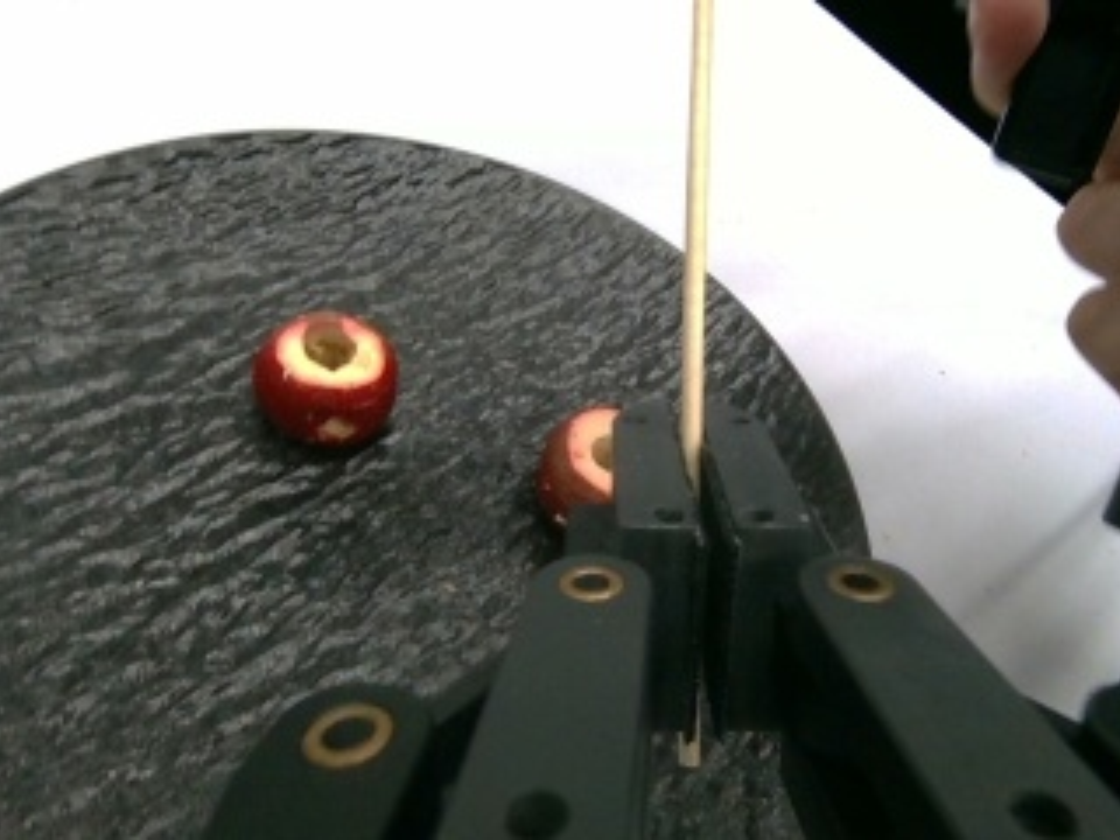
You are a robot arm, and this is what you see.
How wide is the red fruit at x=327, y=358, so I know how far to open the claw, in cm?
2.8 cm
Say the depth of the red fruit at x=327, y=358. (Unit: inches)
6.2 in
